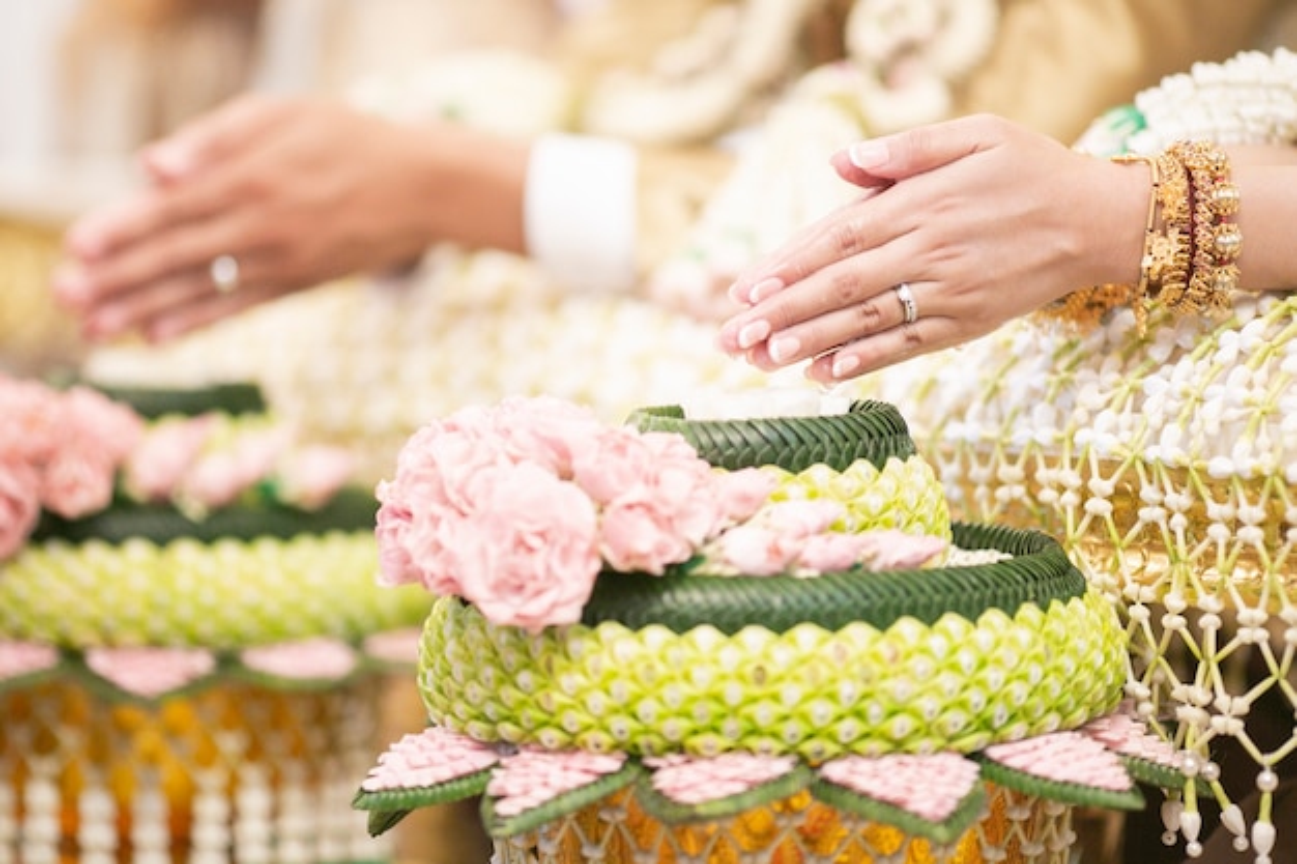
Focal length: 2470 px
length the gold bracelet at (1208, 228) please
63 mm
Estimate the camera's range to the gold bracelet at (1208, 228).
914 mm
